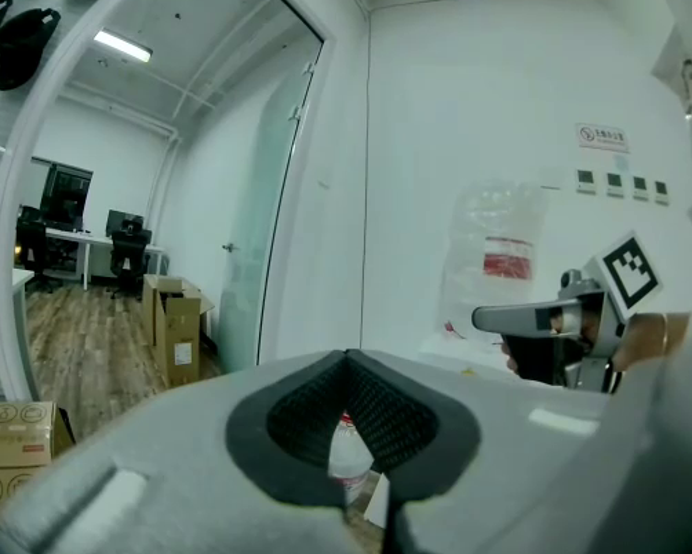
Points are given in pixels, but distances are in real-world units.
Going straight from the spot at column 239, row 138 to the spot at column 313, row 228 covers 1728 millimetres.
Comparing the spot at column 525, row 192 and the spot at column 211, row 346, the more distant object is the spot at column 211, row 346.
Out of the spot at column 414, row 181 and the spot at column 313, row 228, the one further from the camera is the spot at column 313, row 228.
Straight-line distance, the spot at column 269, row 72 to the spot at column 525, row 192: 2884 millimetres.
